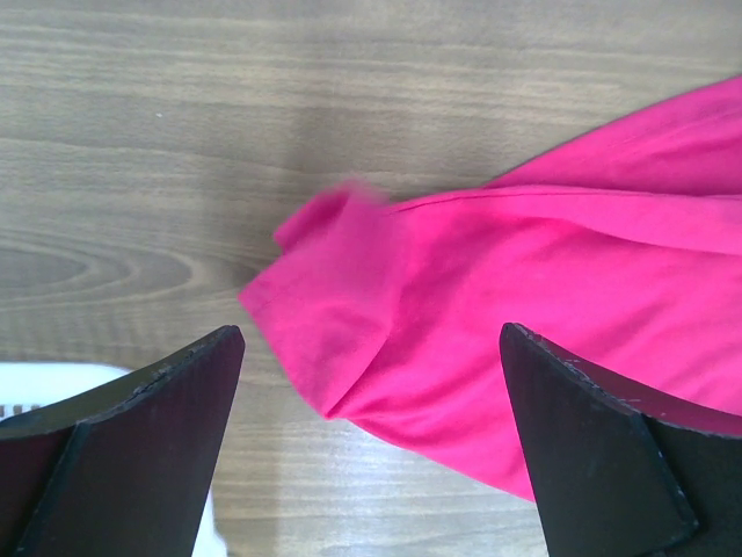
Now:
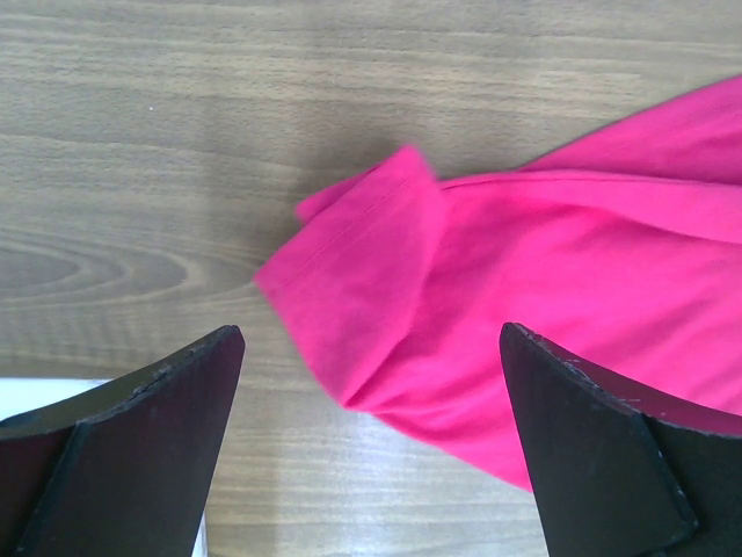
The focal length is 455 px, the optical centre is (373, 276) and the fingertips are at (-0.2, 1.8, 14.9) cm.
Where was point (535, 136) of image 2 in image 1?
[523, 141]
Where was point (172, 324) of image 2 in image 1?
[177, 322]
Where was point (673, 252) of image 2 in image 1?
[631, 259]
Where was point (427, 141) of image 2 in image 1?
[421, 146]
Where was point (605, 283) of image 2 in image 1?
[574, 288]
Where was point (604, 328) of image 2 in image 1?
[572, 333]
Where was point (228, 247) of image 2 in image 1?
[232, 247]
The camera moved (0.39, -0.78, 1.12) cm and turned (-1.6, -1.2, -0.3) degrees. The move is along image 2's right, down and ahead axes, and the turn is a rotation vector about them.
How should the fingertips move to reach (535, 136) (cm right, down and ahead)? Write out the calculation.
Match in image 1: (523, 141)
Lens distortion: small
Corrected for the turn = (523, 141) rotated by (1.6, 1.2, 0.3) degrees = (536, 127)
Shift in y = 127 - 136 = -9 px, too small to triangulate
Depth by eye ≈ 22.7 cm
Right of the camera = (x - centre x) * depth / focal length = (535 - 373) * 22.7 / 455 = 8.1 cm
Down from the camera = (y - centre y) * depth / focal length = (136 - 276) * 22.7 / 455 = -7.0 cm
Offset = (right, down, depth) - fingertips = (8.1, -7.0, 22.7) - (-0.2, 1.8, 14.9) = (8.3, -8.8, 7.8) cm
Is that point where the fingertips would close? no
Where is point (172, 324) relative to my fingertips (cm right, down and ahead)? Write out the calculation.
Match in image 1: (177, 322)
Lens distortion: small
Corrected for the turn = (177, 322) rotated by (1.6, 1.2, 0.3) degrees = (188, 308)
Shift in x = 188 - 172 = 16 px
Pixels from centre = 188 - 373 = -185 px
Depth = (focal length * move right - pixels from centre * move ahead) / shift = (455 * 0.39 - (-185) * 1.12) / 16 = (177.45 - (-207.2)) / 16 = 384.65 / 16 = 24.0 cm
Right of the camera = (x - centre x) * depth / focal length = (172 - 373) * 24.0 / 455 = -10.6 cm
Down from the camera = (y - centre y) * depth / focal length = (324 - 276) * 24.0 / 455 = 2.5 cm
Offset = (right, down, depth) - fingertips = (-10.6, 2.5, 24.0) - (-0.2, 1.8, 14.9) = (-10.4, 0.7, 9.1) cm
Is that point where the fingertips would close? no
